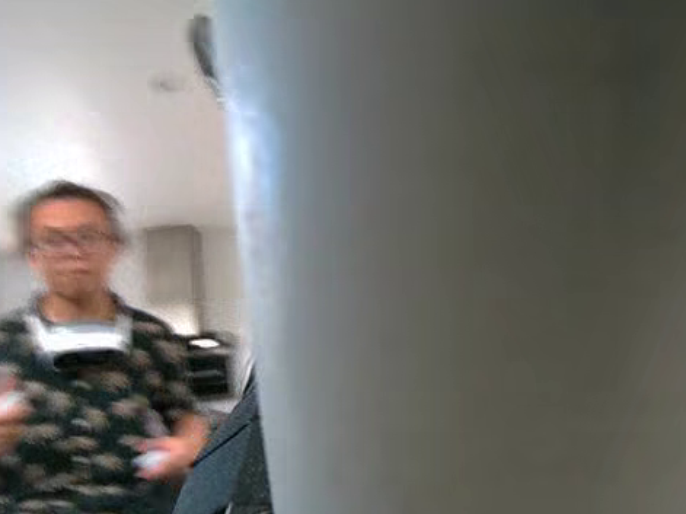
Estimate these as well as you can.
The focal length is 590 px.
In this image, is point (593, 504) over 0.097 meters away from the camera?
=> No
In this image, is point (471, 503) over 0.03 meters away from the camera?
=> Yes
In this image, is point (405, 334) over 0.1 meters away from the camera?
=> No
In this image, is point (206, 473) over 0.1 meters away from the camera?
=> No
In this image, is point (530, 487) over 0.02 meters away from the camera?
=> Yes
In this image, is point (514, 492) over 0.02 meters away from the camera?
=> Yes
